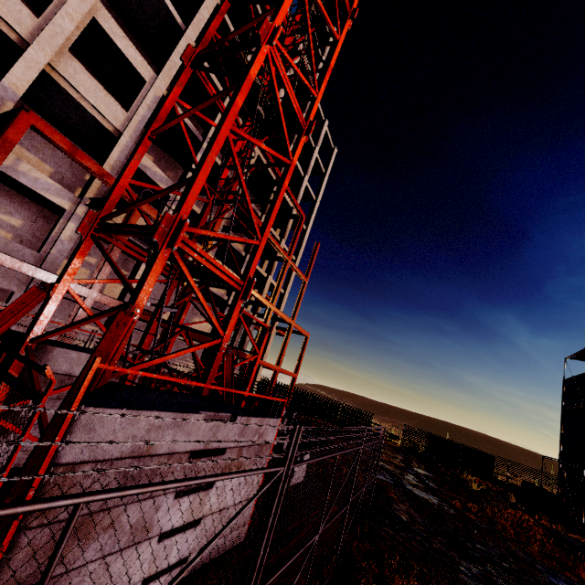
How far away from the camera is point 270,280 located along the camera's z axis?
2806 cm

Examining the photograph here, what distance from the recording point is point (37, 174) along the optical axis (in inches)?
469

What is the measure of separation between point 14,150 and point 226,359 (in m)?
16.5

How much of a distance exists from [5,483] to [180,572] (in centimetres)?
547

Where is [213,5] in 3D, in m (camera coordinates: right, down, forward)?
(-4.83, -17.51, 17.88)

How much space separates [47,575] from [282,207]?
3116 cm

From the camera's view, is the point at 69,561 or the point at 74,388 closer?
the point at 69,561

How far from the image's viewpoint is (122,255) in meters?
19.5

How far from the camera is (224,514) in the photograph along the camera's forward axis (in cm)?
504

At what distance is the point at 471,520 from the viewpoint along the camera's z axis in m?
12.7

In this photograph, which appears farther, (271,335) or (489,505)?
(271,335)

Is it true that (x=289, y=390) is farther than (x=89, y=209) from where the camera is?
Yes

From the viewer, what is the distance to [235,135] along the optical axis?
9.27 m

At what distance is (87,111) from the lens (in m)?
13.3

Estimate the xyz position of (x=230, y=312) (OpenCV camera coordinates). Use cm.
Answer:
(-141, 45, 669)

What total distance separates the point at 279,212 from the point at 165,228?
28008 mm

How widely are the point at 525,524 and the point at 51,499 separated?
21.0 m

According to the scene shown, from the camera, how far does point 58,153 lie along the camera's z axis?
15.6 metres

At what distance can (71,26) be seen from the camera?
12031mm

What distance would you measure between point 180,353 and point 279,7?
7821 millimetres

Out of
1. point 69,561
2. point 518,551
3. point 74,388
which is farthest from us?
point 518,551

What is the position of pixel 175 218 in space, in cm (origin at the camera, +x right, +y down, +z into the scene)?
(-200, -127, 498)

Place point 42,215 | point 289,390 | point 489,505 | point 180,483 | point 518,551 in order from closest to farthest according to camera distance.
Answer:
point 180,483 → point 518,551 → point 42,215 → point 489,505 → point 289,390
